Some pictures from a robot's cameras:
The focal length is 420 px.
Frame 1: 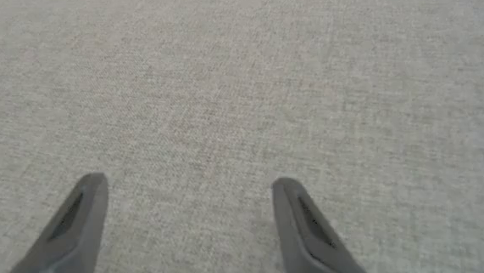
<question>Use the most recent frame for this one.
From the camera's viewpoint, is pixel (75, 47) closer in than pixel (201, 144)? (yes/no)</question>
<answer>no</answer>
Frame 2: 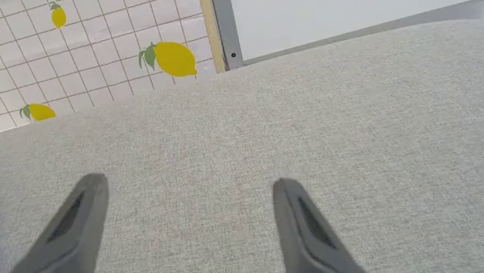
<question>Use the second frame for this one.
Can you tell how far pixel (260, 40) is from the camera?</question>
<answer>The camera is 111.1 cm from pixel (260, 40).</answer>
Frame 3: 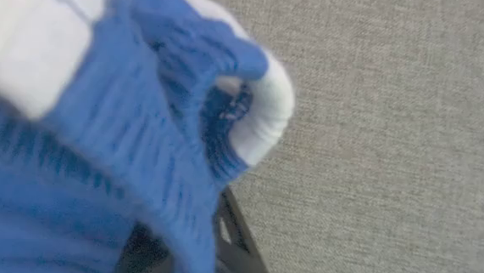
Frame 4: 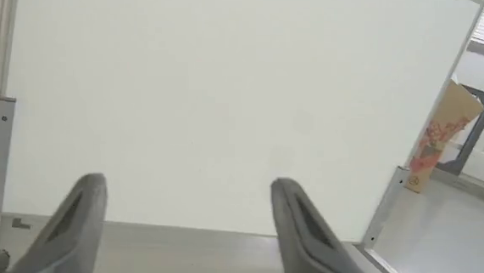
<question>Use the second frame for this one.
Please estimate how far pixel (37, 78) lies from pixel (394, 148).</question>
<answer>They're about 81.8 cm apart.</answer>
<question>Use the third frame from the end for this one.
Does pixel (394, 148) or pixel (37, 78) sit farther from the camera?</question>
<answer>Pixel (37, 78) is deeper.</answer>
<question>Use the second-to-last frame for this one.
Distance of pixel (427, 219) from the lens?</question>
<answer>I'd say 15.3 cm.</answer>
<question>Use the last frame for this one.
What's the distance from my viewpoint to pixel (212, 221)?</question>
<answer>It's 118.7 cm away.</answer>
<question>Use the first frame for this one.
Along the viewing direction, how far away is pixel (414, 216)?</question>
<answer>Its depth is about 11.6 cm.</answer>
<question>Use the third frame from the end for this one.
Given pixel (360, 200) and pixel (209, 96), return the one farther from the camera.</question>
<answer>It's pixel (209, 96).</answer>
